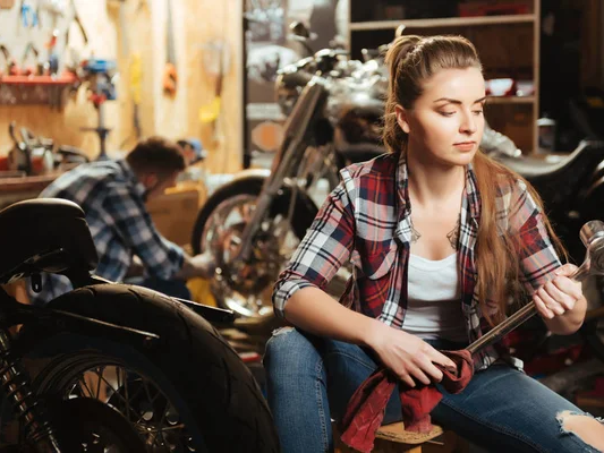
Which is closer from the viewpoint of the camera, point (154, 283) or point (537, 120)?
point (154, 283)

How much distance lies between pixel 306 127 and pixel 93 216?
87 centimetres

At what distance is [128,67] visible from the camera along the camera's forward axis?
4992 millimetres

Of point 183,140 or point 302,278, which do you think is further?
point 183,140

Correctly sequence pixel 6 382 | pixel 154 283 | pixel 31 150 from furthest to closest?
1. pixel 31 150
2. pixel 154 283
3. pixel 6 382

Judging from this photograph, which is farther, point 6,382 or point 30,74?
point 30,74

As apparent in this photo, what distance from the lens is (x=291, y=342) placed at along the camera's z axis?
167 centimetres

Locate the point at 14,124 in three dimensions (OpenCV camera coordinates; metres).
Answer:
(-1.18, -0.42, 4.15)

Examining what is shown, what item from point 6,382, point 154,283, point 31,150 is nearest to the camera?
point 6,382

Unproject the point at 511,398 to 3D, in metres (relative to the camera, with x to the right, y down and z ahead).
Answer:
(0.33, 0.27, 1.59)

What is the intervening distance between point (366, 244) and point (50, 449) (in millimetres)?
621

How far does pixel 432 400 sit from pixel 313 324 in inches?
8.9

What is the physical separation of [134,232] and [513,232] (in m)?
1.67

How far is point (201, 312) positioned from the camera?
5.26 feet

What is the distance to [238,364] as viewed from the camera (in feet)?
4.66

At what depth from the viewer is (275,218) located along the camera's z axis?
3.74 m

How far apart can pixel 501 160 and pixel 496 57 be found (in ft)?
6.14

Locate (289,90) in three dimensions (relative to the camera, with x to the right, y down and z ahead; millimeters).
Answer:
(-45, -493, 3668)

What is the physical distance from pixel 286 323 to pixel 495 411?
6.36 ft

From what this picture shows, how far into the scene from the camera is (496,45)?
484cm

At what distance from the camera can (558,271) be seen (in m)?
1.55

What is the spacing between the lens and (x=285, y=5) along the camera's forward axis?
17.1 ft

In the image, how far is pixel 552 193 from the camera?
300cm
